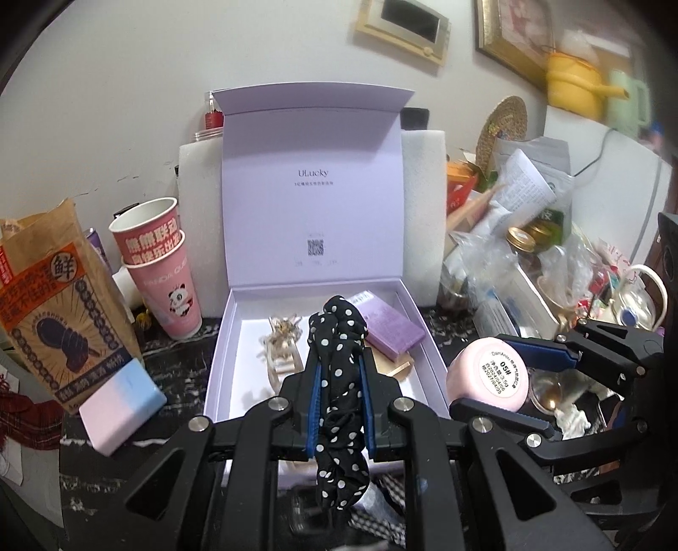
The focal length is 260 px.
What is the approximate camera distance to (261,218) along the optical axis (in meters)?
0.294

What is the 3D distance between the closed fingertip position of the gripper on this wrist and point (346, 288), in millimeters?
208

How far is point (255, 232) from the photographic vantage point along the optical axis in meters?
0.298

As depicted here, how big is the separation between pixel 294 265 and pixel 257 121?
189 mm

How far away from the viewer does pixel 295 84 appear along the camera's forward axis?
0.698 feet

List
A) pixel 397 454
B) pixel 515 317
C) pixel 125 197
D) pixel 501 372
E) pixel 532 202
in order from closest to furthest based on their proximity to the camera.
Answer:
pixel 397 454 → pixel 501 372 → pixel 515 317 → pixel 532 202 → pixel 125 197

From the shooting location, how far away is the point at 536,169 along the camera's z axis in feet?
1.098

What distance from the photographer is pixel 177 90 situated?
0.304m

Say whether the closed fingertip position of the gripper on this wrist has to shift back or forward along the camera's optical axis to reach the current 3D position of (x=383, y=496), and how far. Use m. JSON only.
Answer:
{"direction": "forward", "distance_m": 0.048}

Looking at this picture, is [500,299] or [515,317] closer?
[515,317]

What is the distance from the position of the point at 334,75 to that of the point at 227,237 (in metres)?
0.397

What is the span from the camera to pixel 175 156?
37.5cm

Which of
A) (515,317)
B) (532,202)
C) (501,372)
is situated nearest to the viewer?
(501,372)

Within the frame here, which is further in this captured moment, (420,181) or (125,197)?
(125,197)

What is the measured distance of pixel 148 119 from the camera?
31.1 centimetres

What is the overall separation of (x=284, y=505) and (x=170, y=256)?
0.278 m

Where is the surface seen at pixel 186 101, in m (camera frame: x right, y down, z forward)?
(-0.277, -0.340, 0.325)

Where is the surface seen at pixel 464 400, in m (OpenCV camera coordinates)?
(0.063, 0.056, 0.108)

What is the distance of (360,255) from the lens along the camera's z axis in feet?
1.061

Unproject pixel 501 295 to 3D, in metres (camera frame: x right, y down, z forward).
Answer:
(0.219, 0.011, 0.300)

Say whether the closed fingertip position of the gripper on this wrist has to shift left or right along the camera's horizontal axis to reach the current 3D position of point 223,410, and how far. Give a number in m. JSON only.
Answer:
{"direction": "left", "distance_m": 0.114}

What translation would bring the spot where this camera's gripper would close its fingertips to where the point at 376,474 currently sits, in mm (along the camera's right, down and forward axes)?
(35, 129, 52)

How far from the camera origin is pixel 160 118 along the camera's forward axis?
322 millimetres

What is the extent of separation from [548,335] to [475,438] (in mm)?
257

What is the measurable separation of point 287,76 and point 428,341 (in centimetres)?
50.9

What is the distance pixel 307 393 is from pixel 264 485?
41mm

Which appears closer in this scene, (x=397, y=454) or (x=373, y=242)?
(x=397, y=454)
